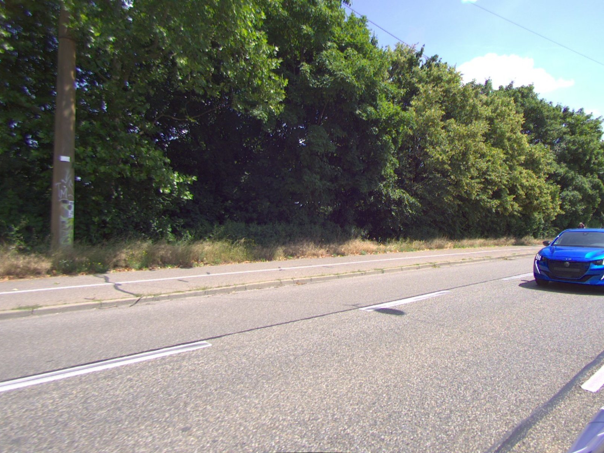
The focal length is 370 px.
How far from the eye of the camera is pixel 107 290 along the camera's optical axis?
25.4 ft

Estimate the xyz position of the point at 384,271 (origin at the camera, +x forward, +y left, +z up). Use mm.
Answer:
(11951, -2646, -1384)

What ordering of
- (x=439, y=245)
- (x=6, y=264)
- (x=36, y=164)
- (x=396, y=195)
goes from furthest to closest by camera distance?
(x=439, y=245) > (x=396, y=195) > (x=36, y=164) > (x=6, y=264)

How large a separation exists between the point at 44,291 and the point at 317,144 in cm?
926

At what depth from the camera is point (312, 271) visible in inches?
431

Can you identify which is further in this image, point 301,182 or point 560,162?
point 560,162

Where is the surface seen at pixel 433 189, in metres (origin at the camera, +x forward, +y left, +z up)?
(19.91, -7.03, 1.91)

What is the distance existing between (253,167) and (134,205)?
16.9 ft

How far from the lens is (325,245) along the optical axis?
15.8m

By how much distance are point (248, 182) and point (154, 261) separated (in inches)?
234

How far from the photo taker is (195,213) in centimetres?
1460

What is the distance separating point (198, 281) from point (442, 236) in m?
17.2

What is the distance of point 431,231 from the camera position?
2110 cm

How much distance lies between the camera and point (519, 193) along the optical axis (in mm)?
24766

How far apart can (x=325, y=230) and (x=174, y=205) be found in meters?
6.28

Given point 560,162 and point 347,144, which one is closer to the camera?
point 347,144

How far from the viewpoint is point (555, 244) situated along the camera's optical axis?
9.50 meters

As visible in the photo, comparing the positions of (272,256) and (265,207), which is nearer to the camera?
(272,256)

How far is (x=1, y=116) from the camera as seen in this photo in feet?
33.4

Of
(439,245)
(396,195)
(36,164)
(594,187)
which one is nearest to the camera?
(36,164)

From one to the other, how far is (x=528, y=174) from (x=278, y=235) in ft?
64.9

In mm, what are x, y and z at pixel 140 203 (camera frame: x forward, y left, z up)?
(12520, 5345, 732)

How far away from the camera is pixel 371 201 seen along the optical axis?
18320 mm
